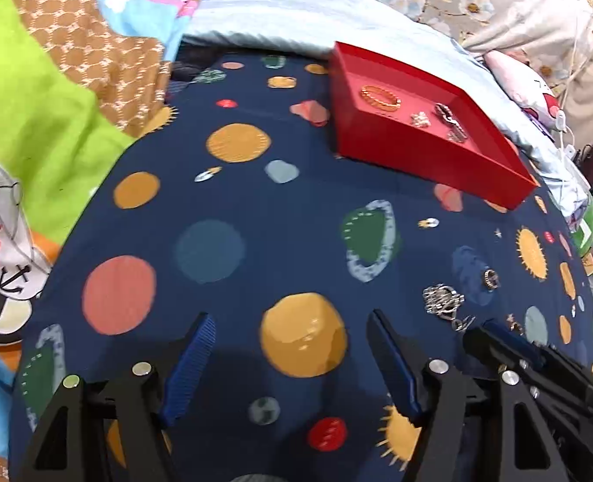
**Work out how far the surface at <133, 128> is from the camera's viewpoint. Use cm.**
Approximately 24.4 centimeters.

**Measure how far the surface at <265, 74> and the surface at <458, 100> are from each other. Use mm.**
Roughly 330 millimeters in a straight line.

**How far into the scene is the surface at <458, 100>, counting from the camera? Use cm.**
Somewhere near 35.8 centimeters.

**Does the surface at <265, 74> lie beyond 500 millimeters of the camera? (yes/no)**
No

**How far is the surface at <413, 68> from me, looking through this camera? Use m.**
The camera is 0.334 meters from the surface at <413, 68>.

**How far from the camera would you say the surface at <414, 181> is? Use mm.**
Estimated at 230 millimeters.

